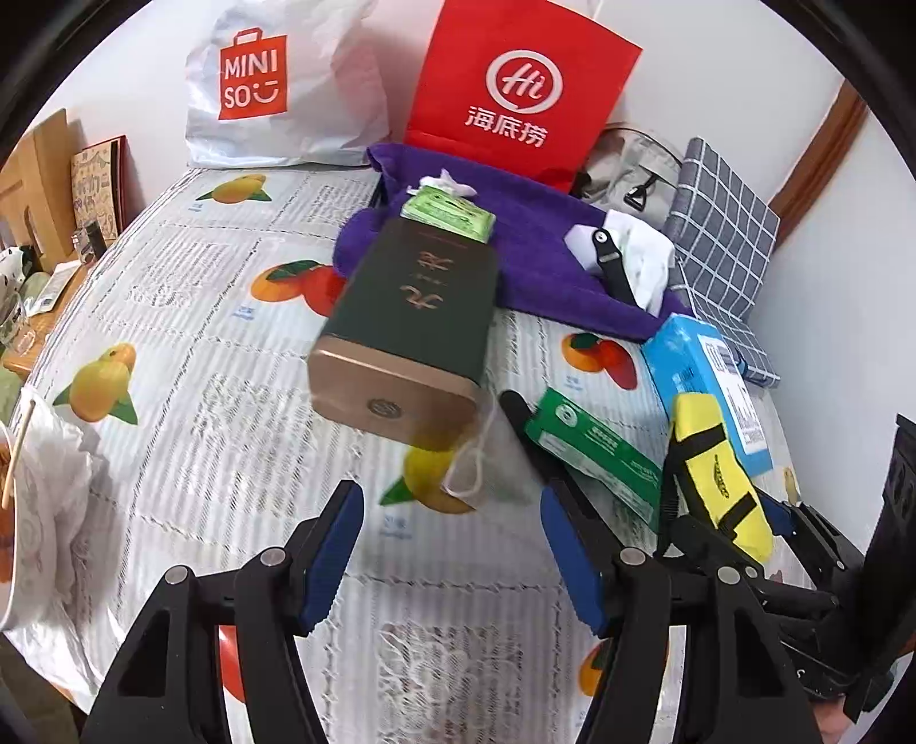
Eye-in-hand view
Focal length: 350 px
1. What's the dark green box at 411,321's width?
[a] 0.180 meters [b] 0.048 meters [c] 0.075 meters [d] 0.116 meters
c
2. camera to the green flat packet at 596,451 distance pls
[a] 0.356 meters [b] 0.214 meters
b
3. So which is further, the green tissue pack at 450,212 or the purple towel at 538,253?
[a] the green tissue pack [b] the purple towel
b
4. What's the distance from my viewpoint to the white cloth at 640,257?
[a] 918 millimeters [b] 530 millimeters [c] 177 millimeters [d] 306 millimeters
d
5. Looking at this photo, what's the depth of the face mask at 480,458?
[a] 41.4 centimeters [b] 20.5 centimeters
b
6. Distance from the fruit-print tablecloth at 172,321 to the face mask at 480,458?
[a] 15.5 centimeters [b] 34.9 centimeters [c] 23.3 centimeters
c
